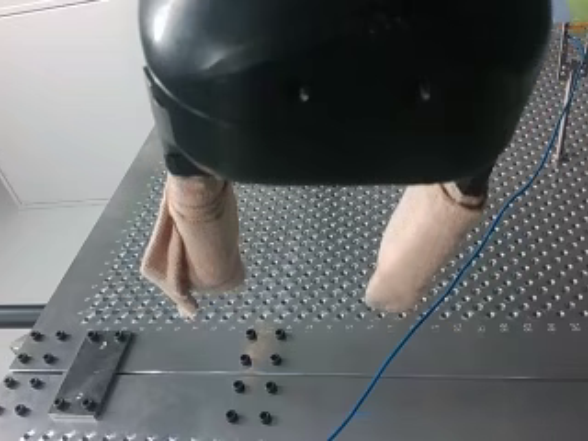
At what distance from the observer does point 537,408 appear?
445 mm

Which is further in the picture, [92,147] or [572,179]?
[92,147]

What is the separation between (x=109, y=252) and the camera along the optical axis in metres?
0.694

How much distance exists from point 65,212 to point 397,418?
1848mm

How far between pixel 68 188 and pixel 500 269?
5.868 feet

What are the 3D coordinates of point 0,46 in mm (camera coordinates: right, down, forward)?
(-875, -518, 1671)

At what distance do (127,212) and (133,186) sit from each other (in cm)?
6.1

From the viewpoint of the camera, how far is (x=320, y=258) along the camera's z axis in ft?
2.040

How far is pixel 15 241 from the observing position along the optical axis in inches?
76.42

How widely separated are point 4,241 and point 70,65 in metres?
0.698

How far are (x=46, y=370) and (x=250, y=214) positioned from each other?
293 millimetres

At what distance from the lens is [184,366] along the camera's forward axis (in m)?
0.535

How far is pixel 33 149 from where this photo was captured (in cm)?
192.4

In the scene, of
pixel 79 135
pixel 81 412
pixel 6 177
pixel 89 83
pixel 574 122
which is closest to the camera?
pixel 81 412

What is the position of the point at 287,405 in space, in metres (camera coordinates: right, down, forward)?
(-0.006, 0.161, 0.484)

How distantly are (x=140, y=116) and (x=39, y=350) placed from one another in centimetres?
130.4

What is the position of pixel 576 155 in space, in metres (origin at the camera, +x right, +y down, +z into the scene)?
(0.340, -0.078, 0.687)

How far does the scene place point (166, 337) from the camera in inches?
22.38

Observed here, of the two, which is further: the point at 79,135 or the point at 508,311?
the point at 79,135

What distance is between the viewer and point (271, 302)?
0.583 metres

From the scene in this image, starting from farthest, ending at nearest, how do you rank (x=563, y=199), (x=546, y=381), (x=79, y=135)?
(x=79, y=135) > (x=563, y=199) > (x=546, y=381)

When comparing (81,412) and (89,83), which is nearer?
(81,412)

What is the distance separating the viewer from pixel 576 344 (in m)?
0.485
